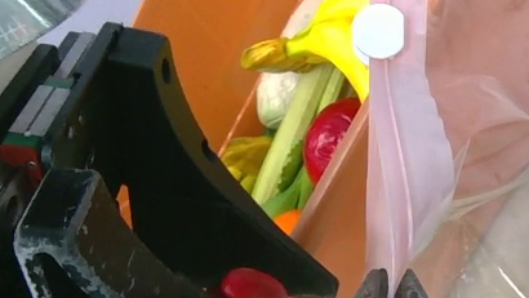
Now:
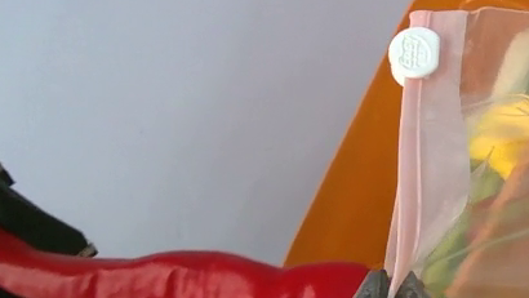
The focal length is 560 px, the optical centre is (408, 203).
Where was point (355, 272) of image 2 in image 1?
moved
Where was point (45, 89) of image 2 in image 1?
out of view
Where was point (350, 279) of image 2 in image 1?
moved
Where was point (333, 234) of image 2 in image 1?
hidden
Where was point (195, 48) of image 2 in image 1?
out of view
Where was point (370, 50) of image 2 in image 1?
out of view
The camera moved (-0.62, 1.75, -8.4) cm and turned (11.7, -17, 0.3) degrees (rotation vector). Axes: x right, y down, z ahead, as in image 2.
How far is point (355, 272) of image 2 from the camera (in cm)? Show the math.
Match in image 1: it moved, so can't triangulate
Estimated depth ≈ 18.3 cm
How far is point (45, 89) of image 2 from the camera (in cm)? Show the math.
Match in image 1: out of view, so can't triangulate
Estimated depth ≈ 60.7 cm
